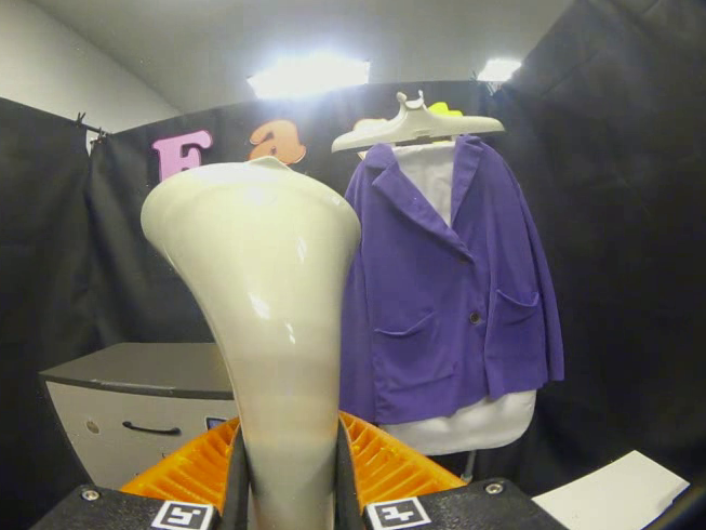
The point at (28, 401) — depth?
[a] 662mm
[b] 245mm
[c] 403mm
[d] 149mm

a

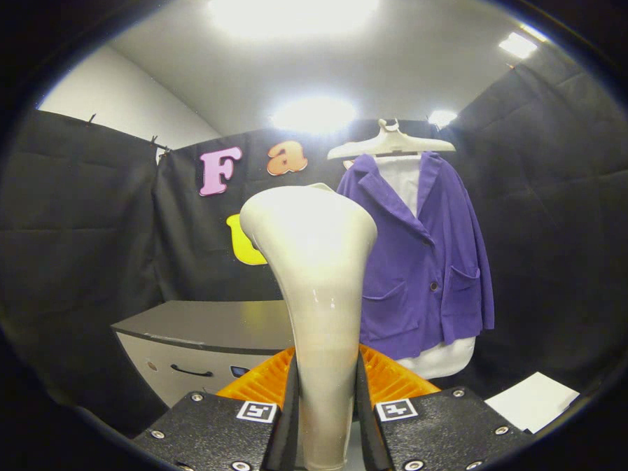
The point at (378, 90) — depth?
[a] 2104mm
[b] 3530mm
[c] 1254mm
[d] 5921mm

a

